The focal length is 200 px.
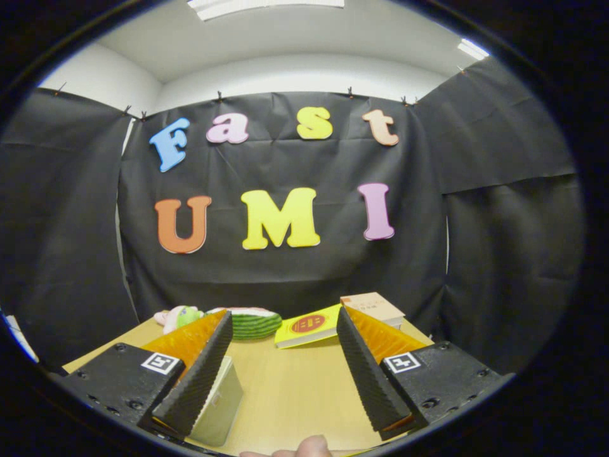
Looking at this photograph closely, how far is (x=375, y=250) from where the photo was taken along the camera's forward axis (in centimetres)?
91.4

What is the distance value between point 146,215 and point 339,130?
1.122m

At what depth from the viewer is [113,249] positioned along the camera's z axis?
0.711m

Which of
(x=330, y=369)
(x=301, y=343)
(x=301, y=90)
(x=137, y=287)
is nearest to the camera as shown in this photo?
(x=330, y=369)

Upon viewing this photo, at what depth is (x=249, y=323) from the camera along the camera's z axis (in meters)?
0.600

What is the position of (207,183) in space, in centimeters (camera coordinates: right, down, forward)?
(-46.0, -25.2, 87.7)

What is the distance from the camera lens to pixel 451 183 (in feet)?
2.667

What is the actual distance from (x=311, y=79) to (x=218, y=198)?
1144mm

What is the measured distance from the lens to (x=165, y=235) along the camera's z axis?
831 millimetres

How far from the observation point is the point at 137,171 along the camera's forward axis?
2.652 ft

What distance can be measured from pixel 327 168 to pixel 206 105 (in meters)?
0.868

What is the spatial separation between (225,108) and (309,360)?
4.635ft

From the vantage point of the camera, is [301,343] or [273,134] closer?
[301,343]

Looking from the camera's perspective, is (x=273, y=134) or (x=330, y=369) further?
(x=273, y=134)

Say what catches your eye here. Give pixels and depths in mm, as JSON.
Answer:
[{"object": "tan book", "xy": [373, 306], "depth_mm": 682}, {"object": "green striped plush", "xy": [253, 322], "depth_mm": 607}, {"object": "yellow book", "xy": [307, 326], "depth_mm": 634}]

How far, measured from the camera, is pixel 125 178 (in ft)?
2.520

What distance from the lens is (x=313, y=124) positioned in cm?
93.0

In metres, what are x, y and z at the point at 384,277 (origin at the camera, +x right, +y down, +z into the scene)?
(0.396, 0.267, 0.919)
